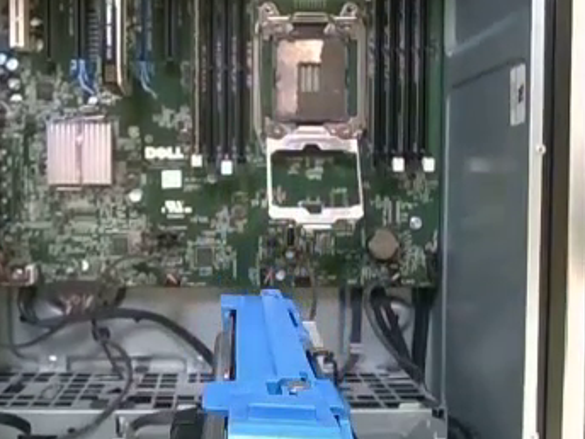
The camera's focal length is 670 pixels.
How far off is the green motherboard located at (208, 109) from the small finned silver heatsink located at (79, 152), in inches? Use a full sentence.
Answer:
The distance separating the small finned silver heatsink located at (79, 152) and the green motherboard located at (208, 109) is roughly 3.7 inches.
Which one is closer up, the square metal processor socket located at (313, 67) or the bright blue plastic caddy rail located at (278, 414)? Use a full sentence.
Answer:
Comparing how far the square metal processor socket located at (313, 67) and the bright blue plastic caddy rail located at (278, 414) are from the camera, the nearer is the bright blue plastic caddy rail.
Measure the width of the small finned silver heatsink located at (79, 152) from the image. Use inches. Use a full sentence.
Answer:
Side to side, the width of the small finned silver heatsink located at (79, 152) is about 1.8 inches.
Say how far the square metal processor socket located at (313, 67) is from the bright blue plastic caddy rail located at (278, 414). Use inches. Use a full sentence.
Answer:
Measured in 3D, the distance from the square metal processor socket located at (313, 67) to the bright blue plastic caddy rail located at (278, 414) is 14.8 inches.
